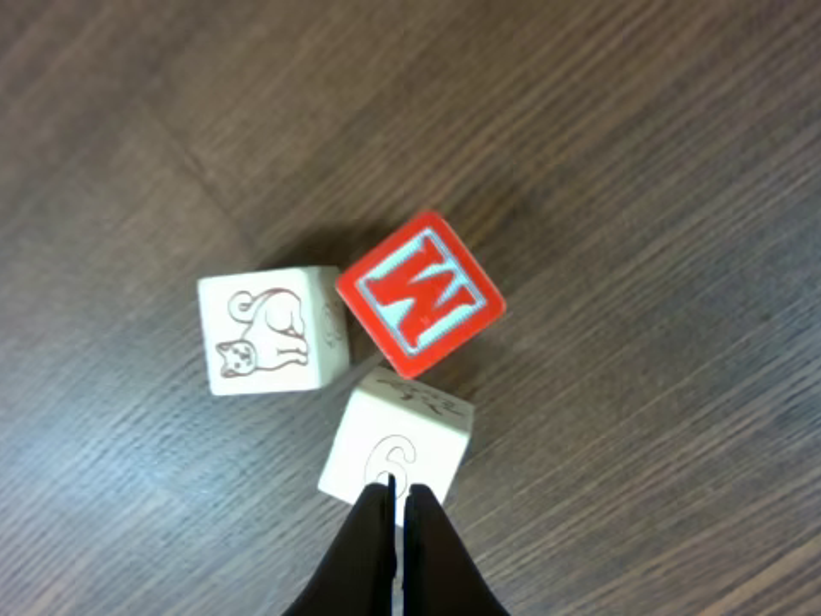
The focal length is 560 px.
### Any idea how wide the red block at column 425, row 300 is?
30 mm

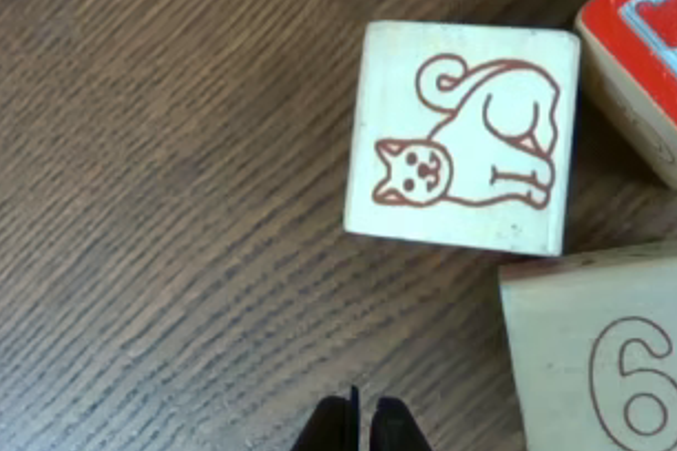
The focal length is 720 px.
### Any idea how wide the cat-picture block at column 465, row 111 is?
29 mm

